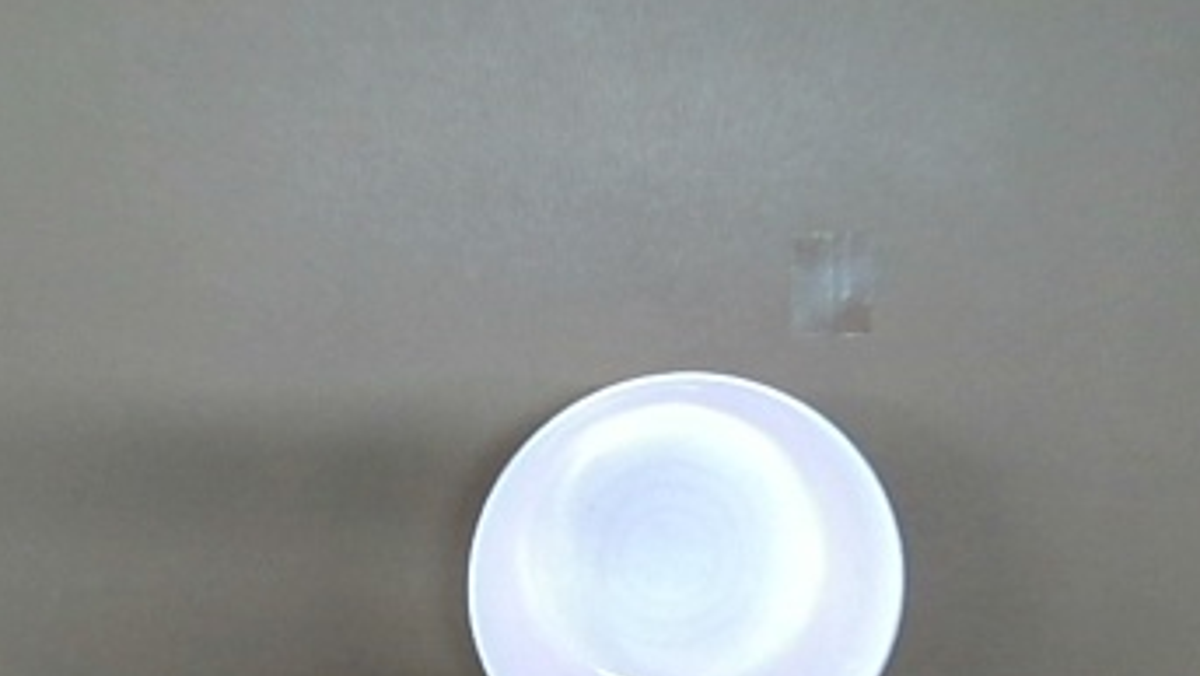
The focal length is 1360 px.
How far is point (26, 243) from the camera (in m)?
0.402
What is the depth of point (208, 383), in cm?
40.9
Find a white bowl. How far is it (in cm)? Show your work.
Pixel: (687, 548)
Opposite edges: (470, 583), (900, 583)
Size in pixels = 900 − 470 = 430 px
Physical size ≈ 12.2 cm
Depth = focal length × physical size / size in pixels = 1360 × 12.2 / 430 = 38.6 cm
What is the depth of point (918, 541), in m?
0.414
